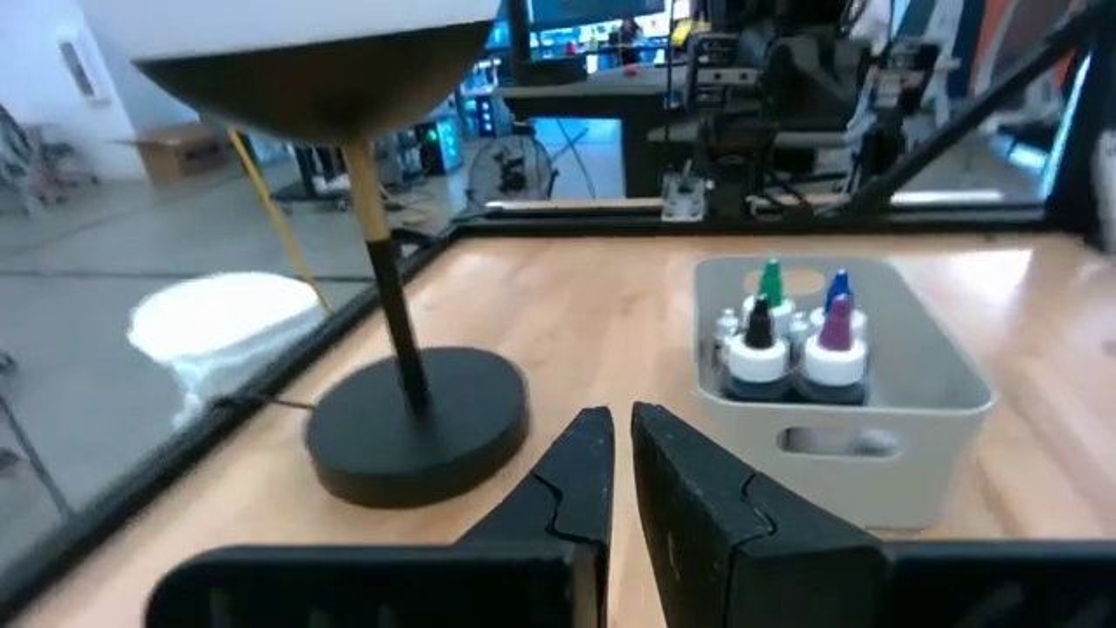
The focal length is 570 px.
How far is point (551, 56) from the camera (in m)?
1.226
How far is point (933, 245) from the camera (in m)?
0.625
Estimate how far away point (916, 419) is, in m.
0.251
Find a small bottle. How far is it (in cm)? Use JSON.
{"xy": [757, 382], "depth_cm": 27.4}
